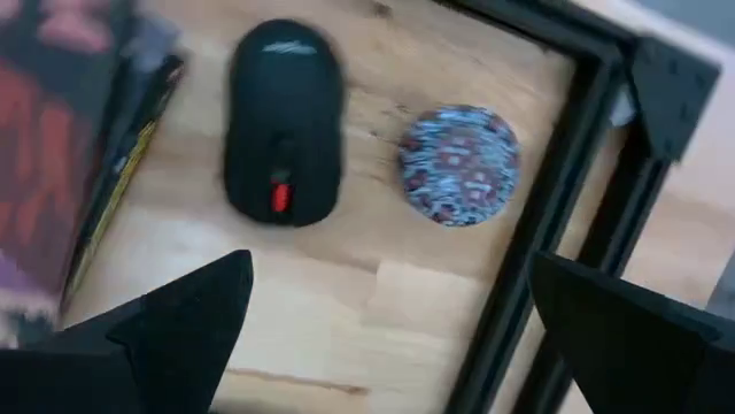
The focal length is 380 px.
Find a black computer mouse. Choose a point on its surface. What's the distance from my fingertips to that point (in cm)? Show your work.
Where the fingertips would meet: pixel (402, 270), depth: about 10.9 cm
Black computer mouse: pixel (283, 121), depth: about 17.5 cm
Ahead = object depth - fingertip depth = 17.5 - 10.9 = 6.6 cm
Right of the fingertips: about -5.0 cm
Down from the fingertips: about -5.8 cm
Straight-line distance = sqrt(ahead^2 + right^2 + down^2) = sqrt(6.6^2 + (-5.0)^2 + (-5.8)^2) = 10.1 cm
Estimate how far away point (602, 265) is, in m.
0.243
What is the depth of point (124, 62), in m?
0.161
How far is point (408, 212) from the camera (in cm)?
23.2
